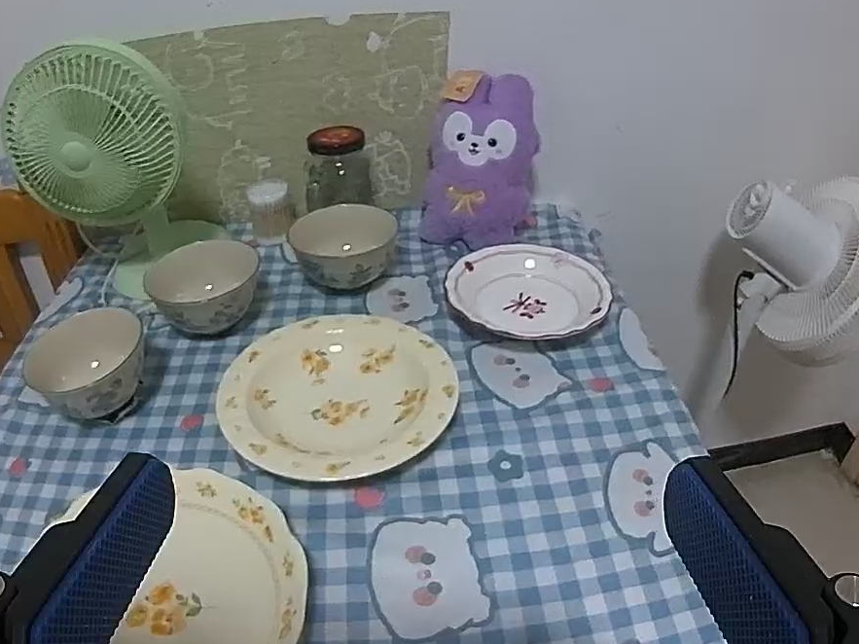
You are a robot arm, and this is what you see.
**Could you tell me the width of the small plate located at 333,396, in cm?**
20.3 cm

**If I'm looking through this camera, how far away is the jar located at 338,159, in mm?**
697 mm

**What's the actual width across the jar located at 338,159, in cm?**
7.4 cm

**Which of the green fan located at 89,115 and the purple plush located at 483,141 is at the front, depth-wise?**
The green fan

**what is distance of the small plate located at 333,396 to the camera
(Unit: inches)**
20.7 in

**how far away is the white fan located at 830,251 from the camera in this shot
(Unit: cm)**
67.4 cm

